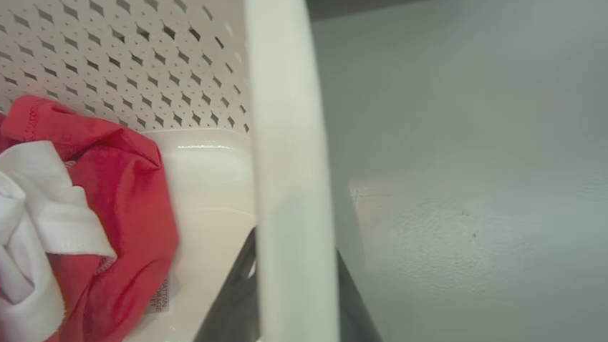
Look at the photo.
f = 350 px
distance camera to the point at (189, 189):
22cm
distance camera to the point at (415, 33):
24cm
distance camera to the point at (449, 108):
22cm
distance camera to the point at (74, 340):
17cm
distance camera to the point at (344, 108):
23cm
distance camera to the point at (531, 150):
20cm
